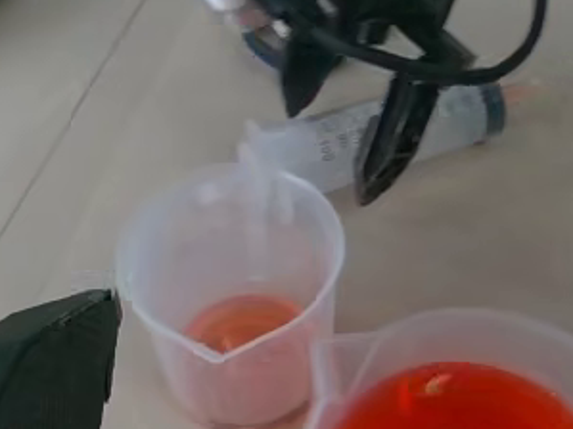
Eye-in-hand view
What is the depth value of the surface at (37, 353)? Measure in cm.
7.4 cm.
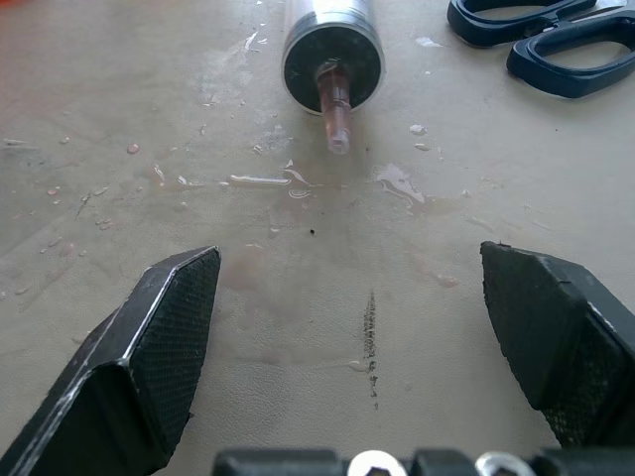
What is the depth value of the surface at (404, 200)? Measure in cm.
12.4 cm.
